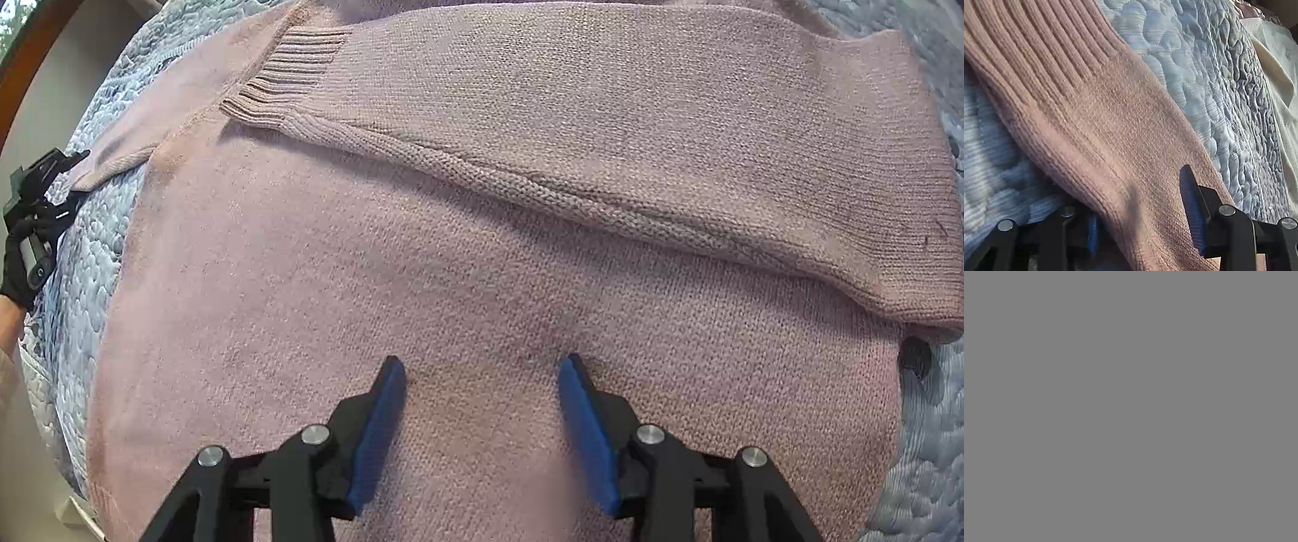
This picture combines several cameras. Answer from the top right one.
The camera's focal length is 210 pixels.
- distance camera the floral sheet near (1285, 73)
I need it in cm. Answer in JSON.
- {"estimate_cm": 43.1}
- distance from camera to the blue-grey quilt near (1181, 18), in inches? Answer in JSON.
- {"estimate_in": 7.4}
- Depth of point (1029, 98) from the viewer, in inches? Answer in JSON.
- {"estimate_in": 3.4}
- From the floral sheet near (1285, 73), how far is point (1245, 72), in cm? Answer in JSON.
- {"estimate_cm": 29.0}
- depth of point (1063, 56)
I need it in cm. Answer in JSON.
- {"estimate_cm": 10.2}
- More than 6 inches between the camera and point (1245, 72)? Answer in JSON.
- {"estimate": true}
